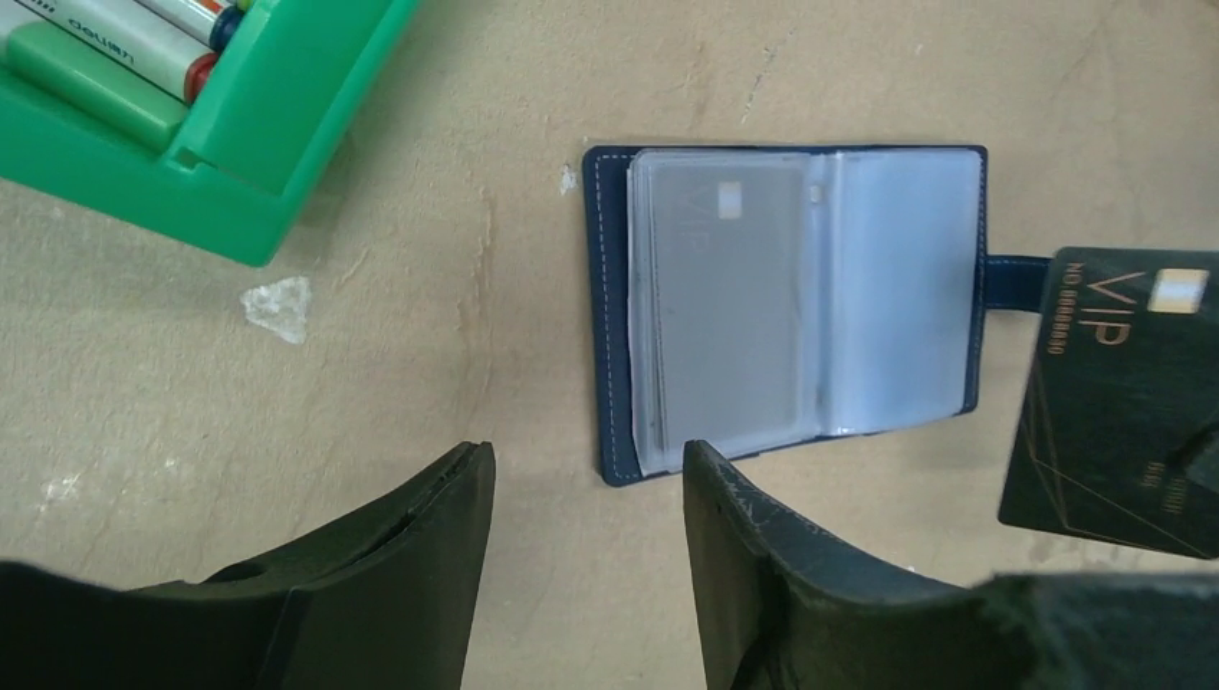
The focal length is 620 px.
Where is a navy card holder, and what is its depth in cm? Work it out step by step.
Pixel: (798, 281)
Edges: (810, 147), (827, 438)
Size in pixels = √((827 - 810)² + (438 - 147)²) = 291 px
Actual size ≈ 10.0 cm
Distance from the camera = focal length · actual size / size in pixels = 620 · 10.0 / 291 = 21.3 cm
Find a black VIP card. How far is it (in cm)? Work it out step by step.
Pixel: (1119, 417)
Edges: (1108, 541), (1117, 251)
Size in pixels = √((1117 - 1108)² + (541 - 251)²) = 290 px
Actual size ≈ 8.0 cm
Distance from the camera = focal length · actual size / size in pixels = 620 · 8.0 / 290 = 17.1 cm
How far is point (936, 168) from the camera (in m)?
0.211
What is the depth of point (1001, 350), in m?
0.254
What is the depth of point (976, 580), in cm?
27.1
